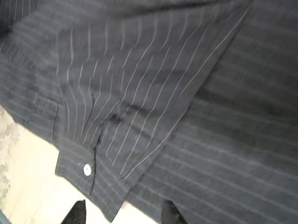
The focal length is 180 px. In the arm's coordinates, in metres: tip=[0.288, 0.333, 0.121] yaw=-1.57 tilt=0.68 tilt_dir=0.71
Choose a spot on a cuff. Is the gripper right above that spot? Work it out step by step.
Cuff: at (81, 158)
Going straight down, the gripper lands at: (166, 168)
Gap right in the picture ≈ -0.101 m
Gap up in the picture ≈ 0.002 m
Picture right, in the arm's axes = (cos(yaw), sin(yaw)) = (cos(-1.57), sin(-1.57)) = (0.001, -1.000)
Picture up, in the arm's axes = (-sin(yaw), cos(yaw)) = (1.000, 0.001)
Move = gap right × picture right + gap up × picture up = -0.101 × (0.001, -1.000) + 0.002 × (1.000, 0.001) = (0.002, 0.101) m
Target = tip + move = (0.288, 0.333) + (0.002, 0.101) = (0.290, 0.434) m
Distance to move = √(0.002² + 0.101²) = 0.101 m
Lined up (within 0.02 m)? 0.101 ≥ 0.02, so no
